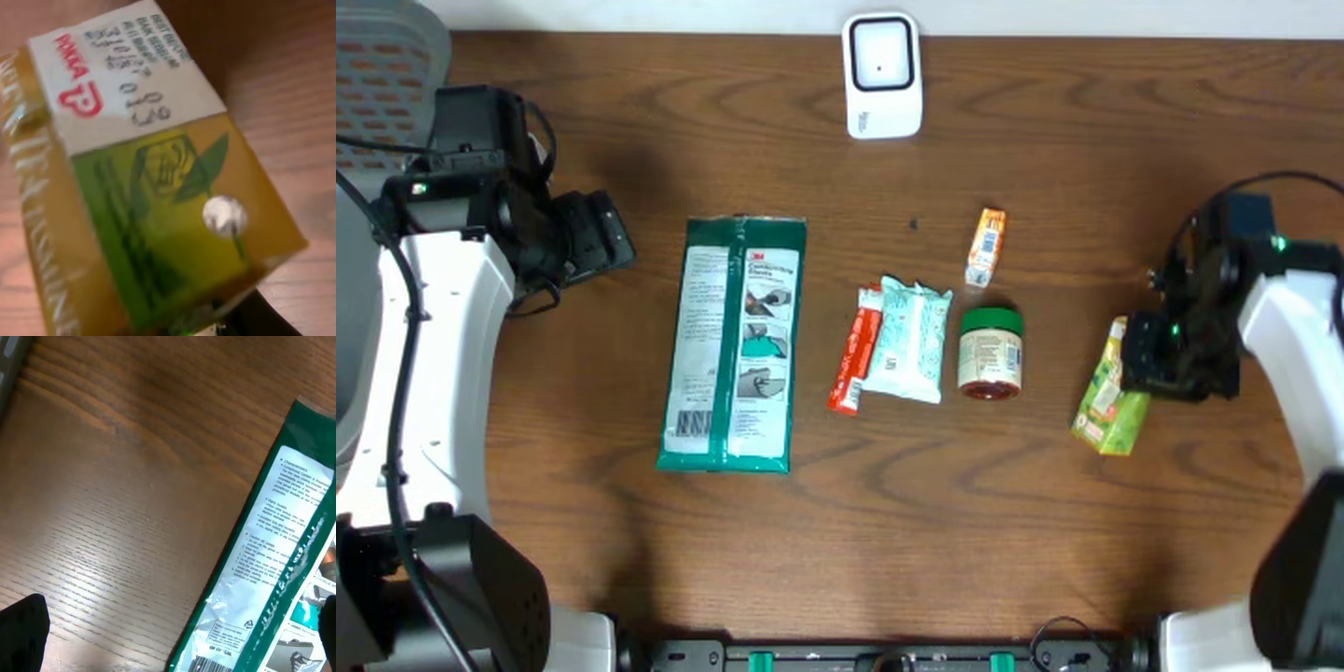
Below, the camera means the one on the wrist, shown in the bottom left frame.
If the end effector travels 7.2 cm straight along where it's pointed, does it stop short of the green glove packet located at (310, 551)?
Yep
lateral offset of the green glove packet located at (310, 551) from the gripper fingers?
Estimate: 11.0 cm right.
